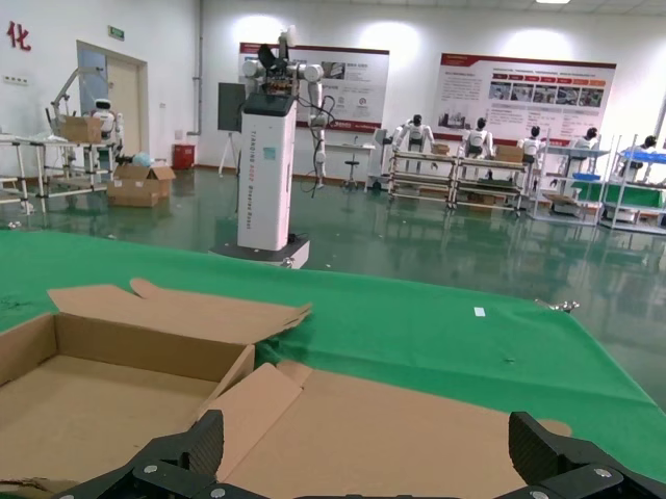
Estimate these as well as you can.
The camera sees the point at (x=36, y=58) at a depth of 192.6 in.
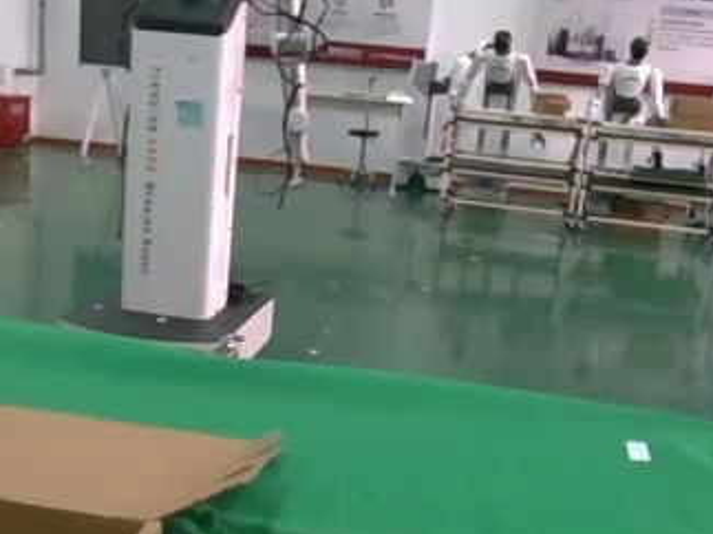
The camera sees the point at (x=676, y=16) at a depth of 266.5 in.
